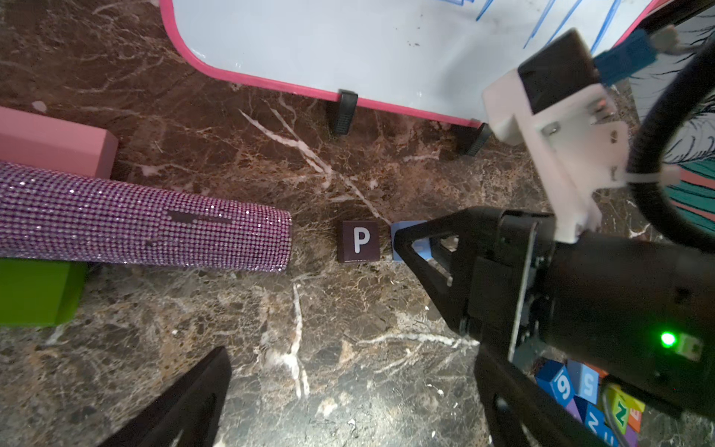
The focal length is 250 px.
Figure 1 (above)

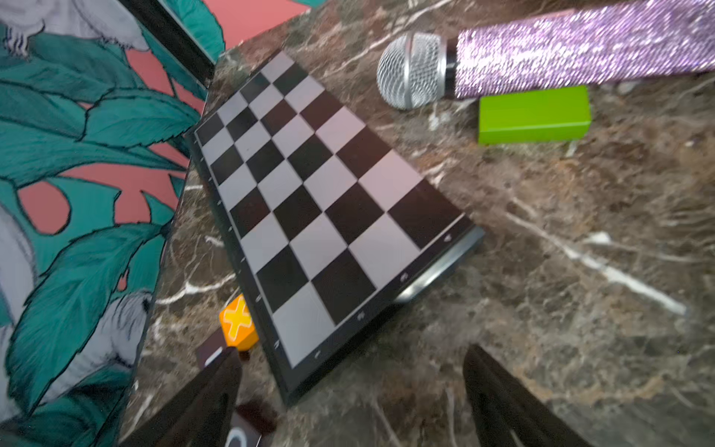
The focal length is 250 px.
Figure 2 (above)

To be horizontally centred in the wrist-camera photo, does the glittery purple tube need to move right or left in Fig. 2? left
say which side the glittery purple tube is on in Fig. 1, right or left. left
